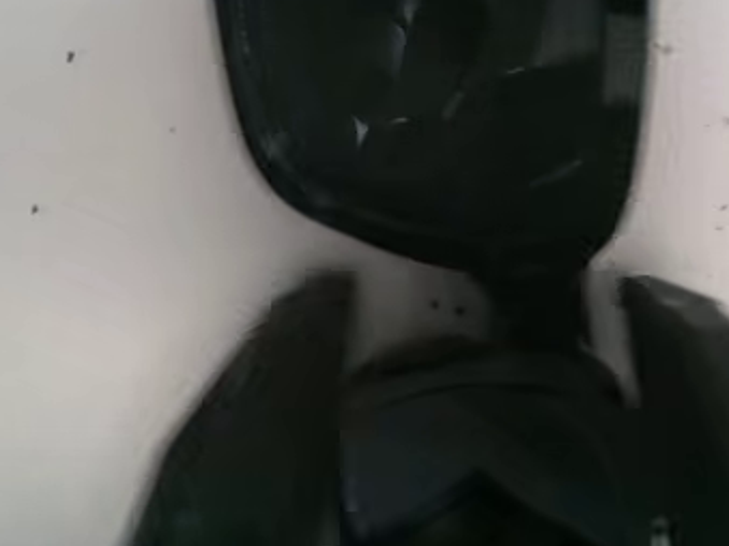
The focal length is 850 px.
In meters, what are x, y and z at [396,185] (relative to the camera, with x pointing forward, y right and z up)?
(0.111, 0.004, 0.012)

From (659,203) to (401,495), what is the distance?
5.7 cm

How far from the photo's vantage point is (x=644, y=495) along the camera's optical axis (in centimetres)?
12.0

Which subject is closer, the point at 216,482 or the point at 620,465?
the point at 216,482

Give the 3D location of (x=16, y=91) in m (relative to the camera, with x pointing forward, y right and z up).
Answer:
(0.104, -0.043, 0.022)

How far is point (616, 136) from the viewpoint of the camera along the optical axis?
4.24 inches

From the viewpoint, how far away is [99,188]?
0.111 meters

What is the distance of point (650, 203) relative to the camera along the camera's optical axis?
0.400ft

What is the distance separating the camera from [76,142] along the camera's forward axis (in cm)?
10.8

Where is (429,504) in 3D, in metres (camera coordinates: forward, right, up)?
(0.125, 0.010, -0.034)

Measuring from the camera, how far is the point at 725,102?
4.59 inches

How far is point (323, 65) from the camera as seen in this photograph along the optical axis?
106 millimetres

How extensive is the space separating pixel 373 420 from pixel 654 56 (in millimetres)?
63

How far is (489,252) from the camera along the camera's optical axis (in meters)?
0.114

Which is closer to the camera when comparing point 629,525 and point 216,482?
point 216,482

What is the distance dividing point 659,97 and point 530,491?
59 millimetres

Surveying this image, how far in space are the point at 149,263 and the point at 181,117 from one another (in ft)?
0.069

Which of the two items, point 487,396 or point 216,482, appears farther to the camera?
point 487,396

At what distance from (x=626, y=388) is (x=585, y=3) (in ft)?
0.181

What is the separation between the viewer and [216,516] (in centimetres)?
8.3
